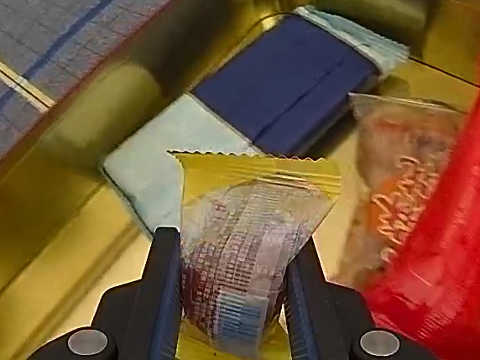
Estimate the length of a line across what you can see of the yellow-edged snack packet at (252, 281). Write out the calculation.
Real size ≈ 4.7 cm
Endpoints: (249, 358), (258, 156)
Size in the image = sqrt((258 - 249)^2 + (358 - 156)^2) = 202 px
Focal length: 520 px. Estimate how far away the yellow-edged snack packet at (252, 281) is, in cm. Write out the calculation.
Distance from the camera = focal length * real size / size in the image = 520 * 4.7 / 202 = 12.1 cm
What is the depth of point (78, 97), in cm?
18.7
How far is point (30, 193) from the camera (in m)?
0.19
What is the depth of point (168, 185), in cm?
18.5
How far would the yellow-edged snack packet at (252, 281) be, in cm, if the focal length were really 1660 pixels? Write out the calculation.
Distance from the camera = focal length * real size / size in the image = 1660 * 4.7 / 202 = 38.6 cm
